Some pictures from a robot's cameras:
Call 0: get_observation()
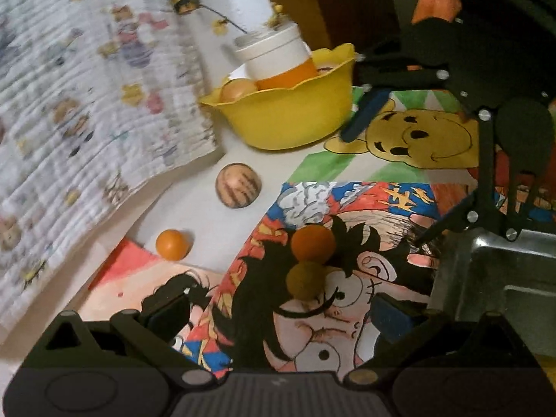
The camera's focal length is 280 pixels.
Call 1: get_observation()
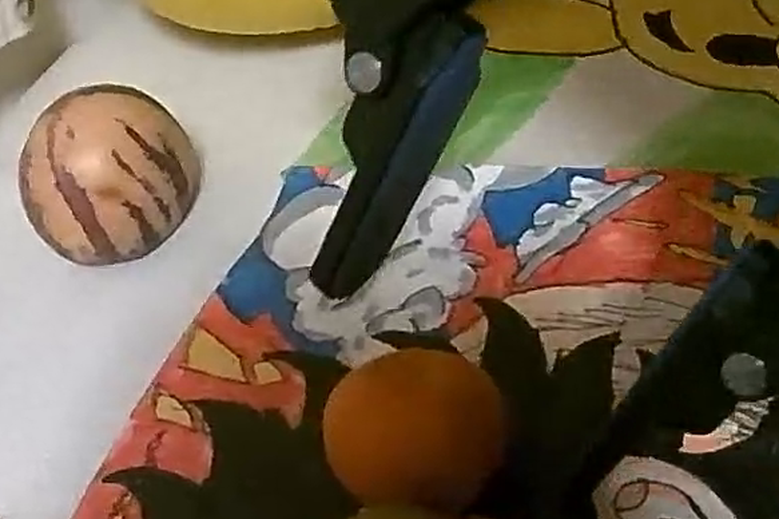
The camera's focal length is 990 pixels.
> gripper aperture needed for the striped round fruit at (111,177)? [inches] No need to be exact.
2 inches, roughly.
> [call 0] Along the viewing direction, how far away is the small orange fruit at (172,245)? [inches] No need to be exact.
About 11 inches from the camera.
